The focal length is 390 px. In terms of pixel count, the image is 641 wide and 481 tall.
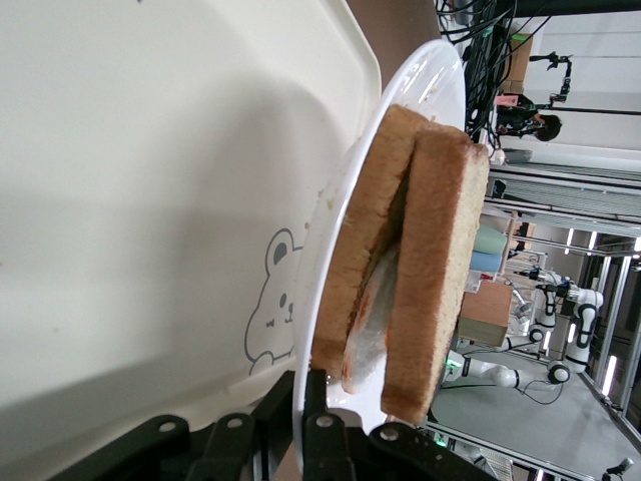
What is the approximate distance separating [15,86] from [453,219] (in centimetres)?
14.2

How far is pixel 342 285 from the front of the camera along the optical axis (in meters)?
0.153

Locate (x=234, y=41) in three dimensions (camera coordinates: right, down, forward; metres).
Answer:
(-0.042, -0.095, 0.181)

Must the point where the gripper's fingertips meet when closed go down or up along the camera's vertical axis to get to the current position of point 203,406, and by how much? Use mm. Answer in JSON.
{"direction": "down", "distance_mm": 27}

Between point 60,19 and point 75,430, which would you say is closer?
point 60,19

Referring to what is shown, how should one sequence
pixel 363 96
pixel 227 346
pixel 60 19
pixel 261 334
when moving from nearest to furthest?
pixel 60 19 < pixel 227 346 < pixel 261 334 < pixel 363 96

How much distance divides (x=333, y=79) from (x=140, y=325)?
0.209 metres

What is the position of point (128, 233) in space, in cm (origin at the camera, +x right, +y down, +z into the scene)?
(-7.5, -0.4, 14.9)

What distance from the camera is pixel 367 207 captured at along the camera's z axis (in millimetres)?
149

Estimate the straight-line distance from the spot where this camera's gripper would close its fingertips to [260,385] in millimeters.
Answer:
116

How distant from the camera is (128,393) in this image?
16.5 centimetres

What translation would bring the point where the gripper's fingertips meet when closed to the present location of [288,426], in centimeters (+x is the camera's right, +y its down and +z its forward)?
(-0.2, 0.5, -2.1)

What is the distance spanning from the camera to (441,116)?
220 millimetres

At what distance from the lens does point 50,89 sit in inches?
4.52

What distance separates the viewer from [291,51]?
0.734ft

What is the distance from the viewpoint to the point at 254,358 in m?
0.254

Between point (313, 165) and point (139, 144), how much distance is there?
5.78 inches

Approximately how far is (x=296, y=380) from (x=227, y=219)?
0.101 m

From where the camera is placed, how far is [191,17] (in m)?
0.155

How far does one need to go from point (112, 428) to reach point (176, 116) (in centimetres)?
13.2

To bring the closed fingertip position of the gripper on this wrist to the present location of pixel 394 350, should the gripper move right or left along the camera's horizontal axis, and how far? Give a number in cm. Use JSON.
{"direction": "right", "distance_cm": 3.8}

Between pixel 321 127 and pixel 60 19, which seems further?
pixel 321 127

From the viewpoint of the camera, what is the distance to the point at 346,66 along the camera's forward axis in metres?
0.292

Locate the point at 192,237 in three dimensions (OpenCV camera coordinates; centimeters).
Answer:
(-6.1, -0.3, 18.2)

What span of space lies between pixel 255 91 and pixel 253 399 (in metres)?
0.195

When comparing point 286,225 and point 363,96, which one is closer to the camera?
point 286,225

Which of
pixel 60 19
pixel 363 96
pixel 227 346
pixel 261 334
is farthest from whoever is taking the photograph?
pixel 363 96
